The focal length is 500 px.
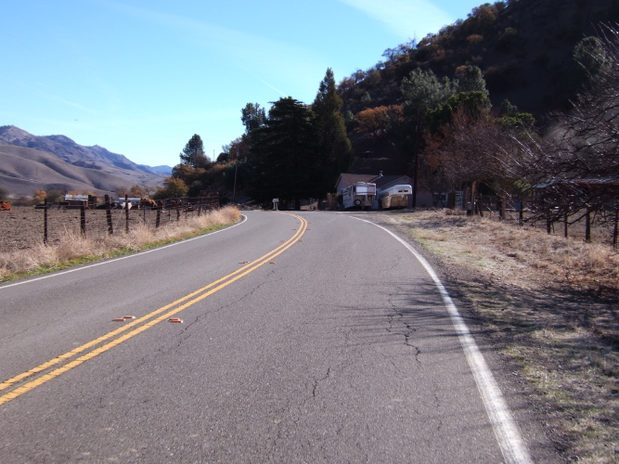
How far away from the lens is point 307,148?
74572 millimetres

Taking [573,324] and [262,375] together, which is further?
[573,324]

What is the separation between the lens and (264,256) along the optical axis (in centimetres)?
1402

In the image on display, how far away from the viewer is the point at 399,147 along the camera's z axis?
77.9 meters

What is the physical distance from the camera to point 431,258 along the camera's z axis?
14.3 m

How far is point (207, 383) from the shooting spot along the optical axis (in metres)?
4.76

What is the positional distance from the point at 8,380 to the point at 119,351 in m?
1.15

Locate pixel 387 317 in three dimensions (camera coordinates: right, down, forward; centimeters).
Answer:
(113, 125, 735)

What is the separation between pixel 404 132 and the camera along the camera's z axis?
7576cm

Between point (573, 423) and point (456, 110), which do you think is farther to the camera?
point (456, 110)

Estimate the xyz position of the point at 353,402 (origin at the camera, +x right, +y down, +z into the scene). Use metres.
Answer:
(0.38, 1.48, 4.38)

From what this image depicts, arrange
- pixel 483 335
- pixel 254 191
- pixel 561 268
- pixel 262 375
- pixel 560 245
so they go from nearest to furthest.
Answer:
pixel 262 375 → pixel 483 335 → pixel 561 268 → pixel 560 245 → pixel 254 191

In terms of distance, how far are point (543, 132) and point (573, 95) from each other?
66.3m

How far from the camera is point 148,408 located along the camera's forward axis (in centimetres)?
421

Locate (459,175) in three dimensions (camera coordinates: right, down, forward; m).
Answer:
(10.33, -3.87, 34.85)

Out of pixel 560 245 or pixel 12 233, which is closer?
pixel 560 245

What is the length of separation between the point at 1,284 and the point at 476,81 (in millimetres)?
73794

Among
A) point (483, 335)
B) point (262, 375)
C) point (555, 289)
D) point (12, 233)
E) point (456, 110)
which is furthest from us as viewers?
point (456, 110)

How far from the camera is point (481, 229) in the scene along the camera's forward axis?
23598mm

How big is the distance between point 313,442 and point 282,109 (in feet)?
239

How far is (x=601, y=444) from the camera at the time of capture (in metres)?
3.67

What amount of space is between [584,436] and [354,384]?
190 centimetres

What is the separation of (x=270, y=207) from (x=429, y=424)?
228 ft
